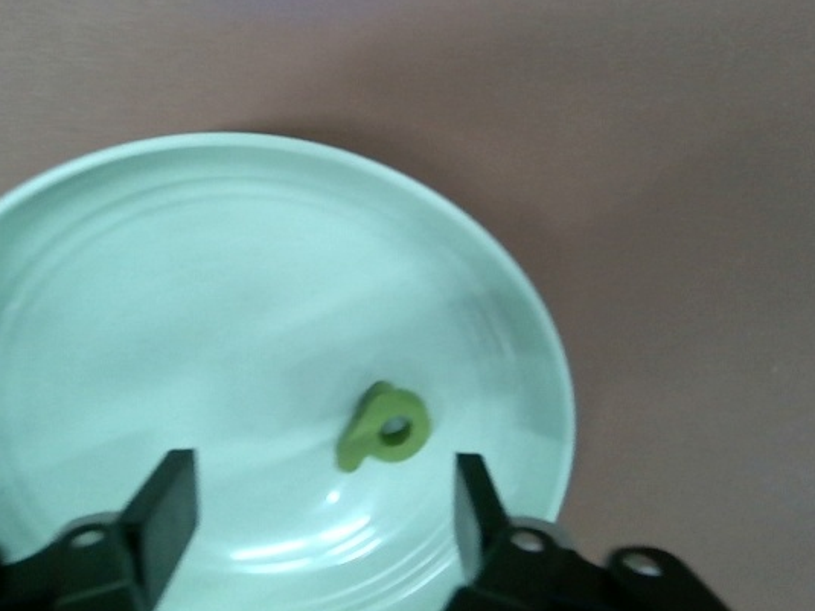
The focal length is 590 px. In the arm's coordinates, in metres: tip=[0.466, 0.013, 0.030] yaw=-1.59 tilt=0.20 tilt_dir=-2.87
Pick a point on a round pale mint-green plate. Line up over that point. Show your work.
Round pale mint-green plate: at (209, 291)
Going straight down, the gripper lands at: (328, 419)
Gap right in the image: about -0.033 m
Gap up in the image: about 0.046 m
Image right, in the arm's axes = (cos(yaw), sin(yaw)) = (cos(-1.59), sin(-1.59)) = (-0.019, -1.000)
Image up, in the arm's axes = (-sin(yaw), cos(yaw)) = (1.000, -0.019)
Move = gap right * image right + gap up * image up = -0.033 * (-0.019, -1.000) + 0.046 * (1.000, -0.019) = (0.047, 0.032) m
Target = tip + move = (0.466, 0.013) + (0.047, 0.032) = (0.513, 0.045) m
Length of the move = sqrt(0.047^2 + 0.032^2) = 0.057 m
Already lined up (within 0.02 m)? 0.057 >= 0.02, so no
